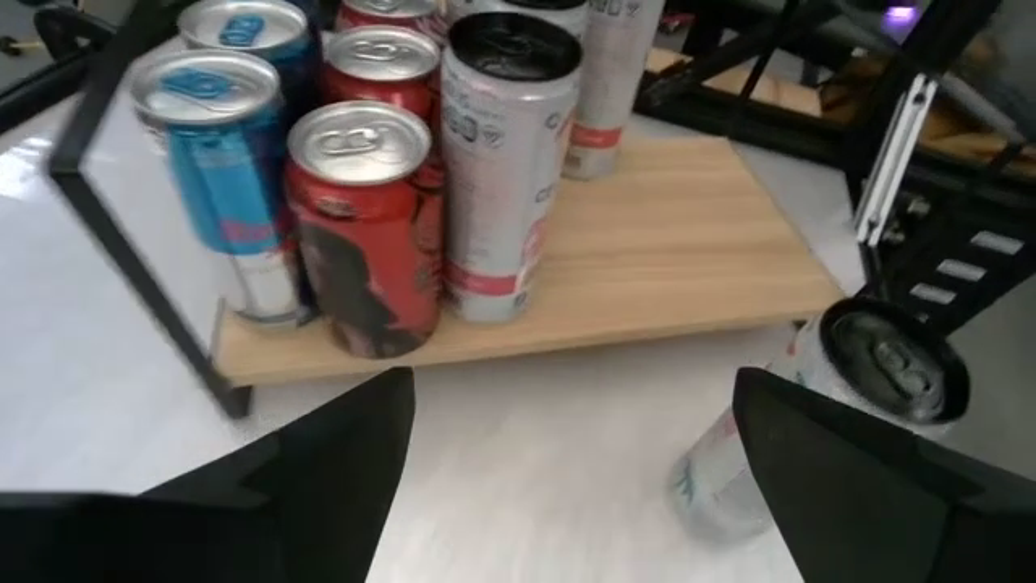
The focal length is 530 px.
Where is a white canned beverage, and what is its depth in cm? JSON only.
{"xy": [512, 57], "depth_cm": 20.5}
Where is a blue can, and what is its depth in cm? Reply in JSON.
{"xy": [256, 26], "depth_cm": 23.6}
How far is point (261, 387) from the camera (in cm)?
31.6
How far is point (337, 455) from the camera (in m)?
0.073
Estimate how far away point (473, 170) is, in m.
0.224
